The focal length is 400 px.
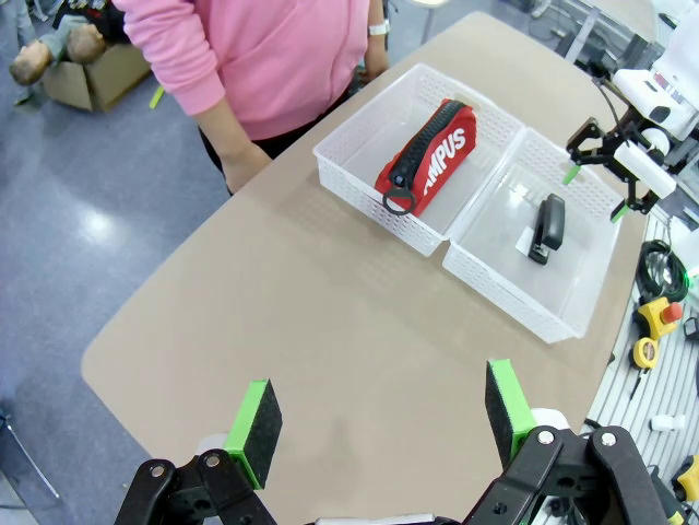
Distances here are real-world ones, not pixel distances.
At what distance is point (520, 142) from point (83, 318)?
5.233ft

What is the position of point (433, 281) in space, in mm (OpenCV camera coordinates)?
(112, 17, 531)

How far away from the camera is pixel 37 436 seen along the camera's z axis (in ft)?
3.59

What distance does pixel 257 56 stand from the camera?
0.55m

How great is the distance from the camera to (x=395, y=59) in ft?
6.97

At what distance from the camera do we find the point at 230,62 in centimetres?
54.7

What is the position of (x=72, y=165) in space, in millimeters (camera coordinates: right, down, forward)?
(-1426, -527, 1630)

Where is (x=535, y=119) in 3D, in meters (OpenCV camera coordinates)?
(0.375, -0.302, 0.706)

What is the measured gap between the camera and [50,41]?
1280mm

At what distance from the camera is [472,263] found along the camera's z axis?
47.8 centimetres

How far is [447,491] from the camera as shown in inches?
16.38

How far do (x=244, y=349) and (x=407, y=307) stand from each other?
0.706 ft

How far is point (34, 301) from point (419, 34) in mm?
2662

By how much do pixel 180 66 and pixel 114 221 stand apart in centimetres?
132.3

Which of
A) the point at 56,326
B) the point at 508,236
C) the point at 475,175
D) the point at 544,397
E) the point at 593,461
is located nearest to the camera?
the point at 593,461

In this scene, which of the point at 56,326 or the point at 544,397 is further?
the point at 56,326

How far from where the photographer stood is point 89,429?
1.16 metres

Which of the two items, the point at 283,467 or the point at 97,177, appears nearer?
the point at 283,467

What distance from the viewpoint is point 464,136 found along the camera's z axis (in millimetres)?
589

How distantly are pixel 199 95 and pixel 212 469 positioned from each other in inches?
22.54

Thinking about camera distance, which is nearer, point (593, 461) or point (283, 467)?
point (593, 461)

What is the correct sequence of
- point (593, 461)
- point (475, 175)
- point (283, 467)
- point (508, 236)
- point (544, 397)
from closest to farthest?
point (593, 461), point (283, 467), point (544, 397), point (508, 236), point (475, 175)

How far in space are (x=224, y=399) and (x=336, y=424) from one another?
0.448 feet
